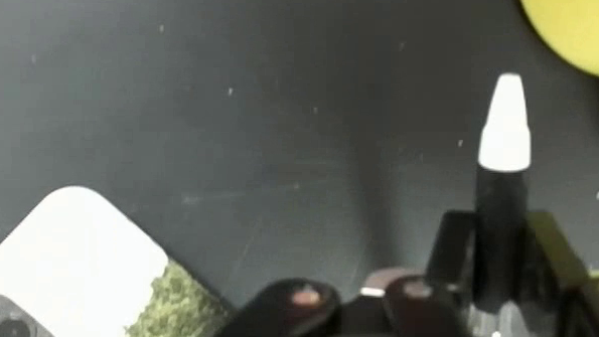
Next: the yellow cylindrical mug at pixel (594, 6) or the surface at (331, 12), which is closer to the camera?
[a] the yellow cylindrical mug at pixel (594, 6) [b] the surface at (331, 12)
a

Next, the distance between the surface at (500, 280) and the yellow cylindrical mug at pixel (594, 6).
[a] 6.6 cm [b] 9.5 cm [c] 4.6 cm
b

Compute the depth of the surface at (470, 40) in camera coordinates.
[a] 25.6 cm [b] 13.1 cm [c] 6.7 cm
a

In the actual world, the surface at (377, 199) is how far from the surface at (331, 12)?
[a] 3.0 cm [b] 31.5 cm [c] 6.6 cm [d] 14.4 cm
c

